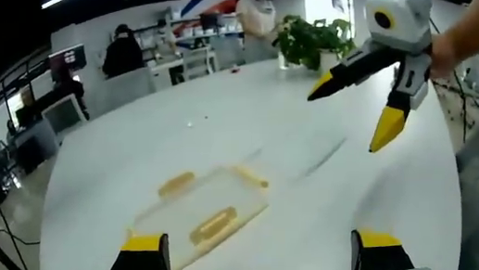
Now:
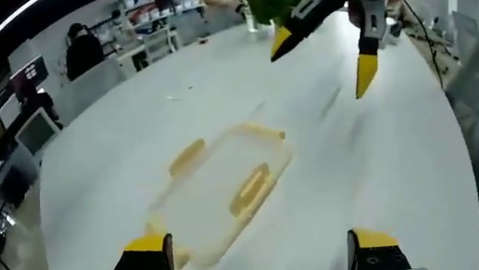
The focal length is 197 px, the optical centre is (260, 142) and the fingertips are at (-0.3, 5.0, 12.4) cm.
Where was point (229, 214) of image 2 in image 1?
[189, 242]
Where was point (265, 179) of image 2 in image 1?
[230, 221]
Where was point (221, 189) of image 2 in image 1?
[193, 218]
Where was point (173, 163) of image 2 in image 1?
[163, 187]
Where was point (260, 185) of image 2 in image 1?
[224, 225]
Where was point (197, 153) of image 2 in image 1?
[186, 183]
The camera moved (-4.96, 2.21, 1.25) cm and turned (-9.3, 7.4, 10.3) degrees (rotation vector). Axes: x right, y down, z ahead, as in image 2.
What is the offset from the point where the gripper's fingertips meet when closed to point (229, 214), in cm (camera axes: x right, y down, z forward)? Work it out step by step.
Match in image 1: (189, 242)
Lens distortion: too large to triangulate
Estimated depth ≈ 18.7 cm
Right of the camera ≈ -3.1 cm
Down from the camera ≈ 7.2 cm
Offset = (right, down, depth) - fingertips = (-3.1, 7.2, 18.7) - (-0.3, 5.0, 12.4) = (-2.8, 2.2, 6.3) cm
Between the fingers? no
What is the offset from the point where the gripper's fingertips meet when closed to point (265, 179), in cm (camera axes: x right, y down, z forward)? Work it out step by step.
Match in image 1: (230, 221)
Lens distortion: small
Without the rotation = (230, 221) rotated by (9.3, -7.4, -10.3) degrees = (217, 193)
Shift in x = 217 - 265 = -48 px
Pixels from centre = 217 - 260 = -43 px
Depth = (focal length · move right - pixels from centre · move ahead) / shift = (197 · (-4.96) - (-43) · 1.25) / (-48) = (-977.12 - (-53.75)) / (-48) = -923.37 / (-48) = 19.2 cm
Right of the camera = (x - centre x) · depth / focal length = (265 - 260) · 19.2 / 197 = 0.5 cm
Down from the camera = (y - centre y) · depth / focal length = (179 - 142) · 19.2 / 197 = 3.6 cm
Offset = (right, down, depth) - fingertips = (0.5, 3.6, 19.2) - (-0.3, 5.0, 12.4) = (0.8, -1.4, 6.8) cm
Between the fingers? no
